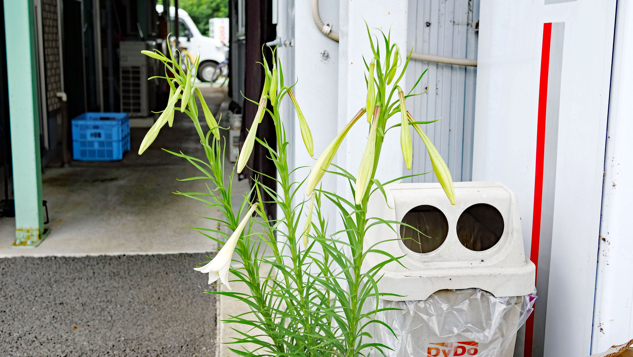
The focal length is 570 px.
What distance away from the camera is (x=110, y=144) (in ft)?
19.7

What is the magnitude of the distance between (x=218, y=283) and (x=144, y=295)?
1.42ft

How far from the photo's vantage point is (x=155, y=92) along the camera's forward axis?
383 inches

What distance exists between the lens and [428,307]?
1.67 meters

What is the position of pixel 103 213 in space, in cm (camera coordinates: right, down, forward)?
(-159, 26, 427)

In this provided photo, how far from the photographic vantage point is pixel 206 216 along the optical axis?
4289mm

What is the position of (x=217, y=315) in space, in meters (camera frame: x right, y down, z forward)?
(-0.48, 0.66, 2.77)

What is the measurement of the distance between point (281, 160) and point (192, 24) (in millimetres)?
15846

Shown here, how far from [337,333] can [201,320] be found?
0.82m

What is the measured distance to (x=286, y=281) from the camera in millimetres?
1530

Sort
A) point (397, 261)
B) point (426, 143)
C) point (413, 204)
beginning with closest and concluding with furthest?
point (426, 143)
point (397, 261)
point (413, 204)

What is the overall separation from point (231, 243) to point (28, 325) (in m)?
2.02

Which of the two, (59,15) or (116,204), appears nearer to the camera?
(116,204)

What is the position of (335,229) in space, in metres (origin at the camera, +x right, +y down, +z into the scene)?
(0.08, 0.21, 2.40)

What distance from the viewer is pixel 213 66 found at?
51.6 ft

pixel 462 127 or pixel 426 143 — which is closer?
pixel 426 143

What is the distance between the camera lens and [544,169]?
6.12 ft

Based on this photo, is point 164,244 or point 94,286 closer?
point 94,286

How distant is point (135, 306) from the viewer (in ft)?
9.36

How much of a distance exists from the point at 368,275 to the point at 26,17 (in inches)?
115

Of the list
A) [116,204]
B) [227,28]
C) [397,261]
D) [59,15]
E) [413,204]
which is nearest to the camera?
[397,261]

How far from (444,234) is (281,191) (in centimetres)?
171

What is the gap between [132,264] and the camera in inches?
132
